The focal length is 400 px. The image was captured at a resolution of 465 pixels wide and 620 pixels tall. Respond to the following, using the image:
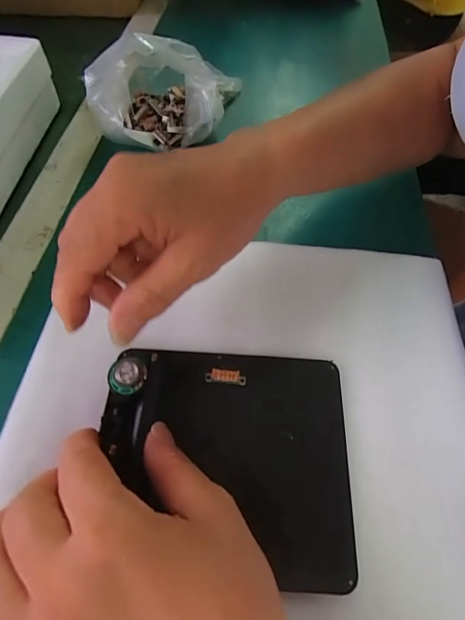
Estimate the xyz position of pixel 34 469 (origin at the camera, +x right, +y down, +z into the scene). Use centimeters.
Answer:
(-10.0, 7.9, 21.3)

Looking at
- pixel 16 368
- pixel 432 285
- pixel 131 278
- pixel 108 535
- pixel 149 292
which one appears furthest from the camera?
pixel 432 285

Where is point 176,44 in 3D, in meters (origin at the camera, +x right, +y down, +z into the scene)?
(-0.049, -0.232, 0.323)

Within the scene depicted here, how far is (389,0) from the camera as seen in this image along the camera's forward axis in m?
0.865

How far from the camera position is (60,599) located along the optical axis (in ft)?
0.465

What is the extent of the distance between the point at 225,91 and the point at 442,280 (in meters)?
0.286

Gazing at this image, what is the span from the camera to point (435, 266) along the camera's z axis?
290 millimetres

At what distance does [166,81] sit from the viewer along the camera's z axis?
0.410 meters

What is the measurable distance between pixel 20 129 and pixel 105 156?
0.076m

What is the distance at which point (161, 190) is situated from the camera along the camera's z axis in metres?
0.174

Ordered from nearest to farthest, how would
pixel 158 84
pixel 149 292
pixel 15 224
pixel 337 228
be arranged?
pixel 149 292 → pixel 15 224 → pixel 158 84 → pixel 337 228

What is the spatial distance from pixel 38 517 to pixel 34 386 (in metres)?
0.086

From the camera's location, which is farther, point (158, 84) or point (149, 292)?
point (158, 84)

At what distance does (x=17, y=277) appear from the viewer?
29.1 cm

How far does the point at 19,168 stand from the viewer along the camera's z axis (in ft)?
1.123

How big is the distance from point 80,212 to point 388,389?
0.667 feet

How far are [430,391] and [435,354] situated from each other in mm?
26

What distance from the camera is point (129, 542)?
0.148 meters

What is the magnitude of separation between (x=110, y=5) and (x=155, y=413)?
585 millimetres

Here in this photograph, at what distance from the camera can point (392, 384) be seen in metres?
0.250

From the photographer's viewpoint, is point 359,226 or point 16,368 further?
point 359,226

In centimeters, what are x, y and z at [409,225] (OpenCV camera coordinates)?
(23.9, -11.6, 51.8)

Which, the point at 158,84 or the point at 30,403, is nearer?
the point at 30,403
